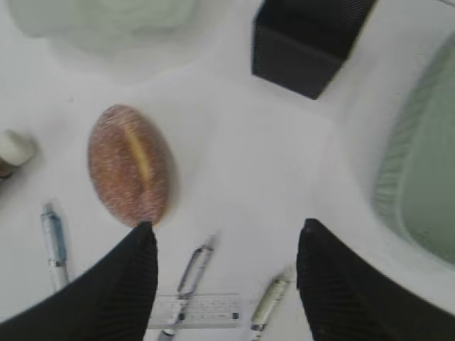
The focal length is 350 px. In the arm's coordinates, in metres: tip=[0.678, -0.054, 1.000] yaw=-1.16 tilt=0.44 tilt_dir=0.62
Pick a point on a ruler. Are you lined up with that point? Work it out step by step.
Ruler: pixel (210, 312)
Going straight down, the gripper lands at: (242, 182)
Error right in the image ≈ -0.031 m
Error up in the image ≈ -0.121 m
Image right, in the arm's axes = (cos(yaw), sin(yaw)) = (cos(-1.16), sin(-1.16)) = (0.399, -0.917)
Image up, in the arm's axes = (-sin(yaw), cos(yaw)) = (0.917, 0.399)
Move = error right · image right + error up · image up = -0.031 · (0.399, -0.917) + (-0.121) · (0.917, 0.399) = (-0.123, -0.020) m
Target = tip + move = (0.678, -0.054) + (-0.123, -0.020) = (0.555, -0.074) m
Length of the move = √((-0.123)² + (-0.020)²) = 0.125 m
Lined up (within 0.02 m)? 0.125 ≥ 0.02, so no
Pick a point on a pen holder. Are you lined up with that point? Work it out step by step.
Pen holder: pixel (303, 38)
Going straight down, the gripper lands at: (242, 182)
Error right in the image ≈ 0.045 m
Error up in the image ≈ 0.106 m
Image right, in the arm's axes = (cos(yaw), sin(yaw)) = (cos(-1.16), sin(-1.16)) = (0.399, -0.917)
Image up, in the arm's axes = (-sin(yaw), cos(yaw)) = (0.917, 0.399)
Move = error right · image right + error up · image up = 0.045 · (0.399, -0.917) + 0.106 · (0.917, 0.399) = (0.115, 0.001) m
Target = tip + move = (0.678, -0.054) + (0.115, 0.001) = (0.793, -0.053) m
Length of the move = √(0.115² + 0.001²) = 0.115 m
Lined up (within 0.02 m)? 0.115 ≥ 0.02, so no
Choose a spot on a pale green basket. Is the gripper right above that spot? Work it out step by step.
Pale green basket: pixel (414, 191)
Going straight down, the gripper lands at: (242, 182)
Error right in the image ≈ 0.158 m
Error up in the image ≈ -0.007 m
Image right, in the arm's axes = (cos(yaw), sin(yaw)) = (cos(-1.16), sin(-1.16)) = (0.399, -0.917)
Image up, in the arm's axes = (-sin(yaw), cos(yaw)) = (0.917, 0.399)
Move = error right · image right + error up · image up = 0.158 · (0.399, -0.917) + (-0.007) · (0.917, 0.399) = (0.057, -0.148) m
Target = tip + move = (0.678, -0.054) + (0.057, -0.148) = (0.735, -0.202) m
Length of the move = √(0.057² + (-0.148)²) = 0.159 m
Lined up (within 0.02 m)? 0.159 ≥ 0.02, so no
